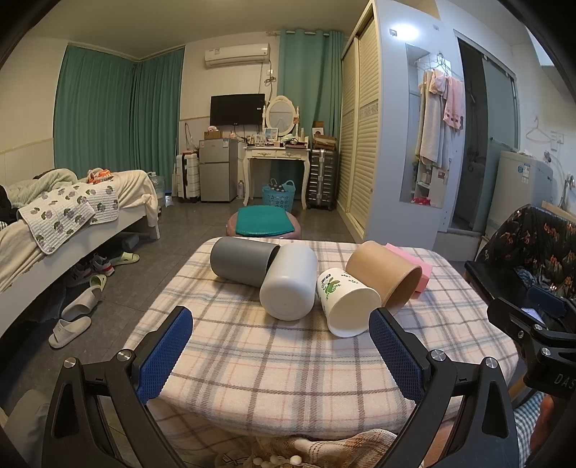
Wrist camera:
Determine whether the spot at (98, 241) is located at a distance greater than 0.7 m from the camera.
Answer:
Yep.
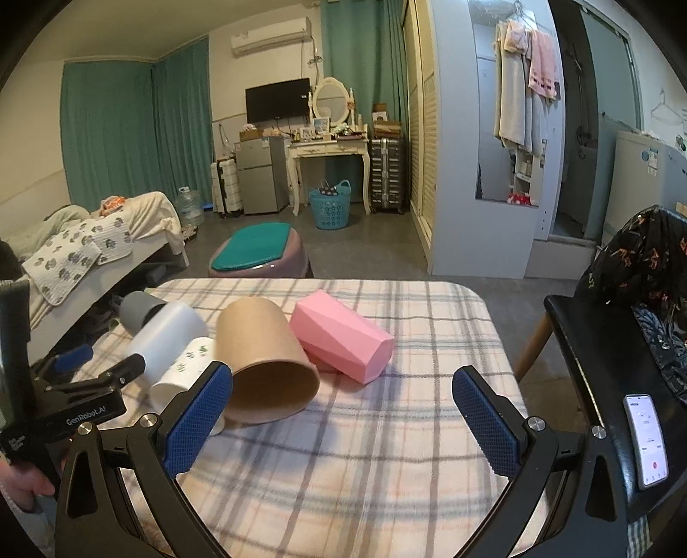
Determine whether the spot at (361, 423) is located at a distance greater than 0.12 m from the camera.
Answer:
Yep.
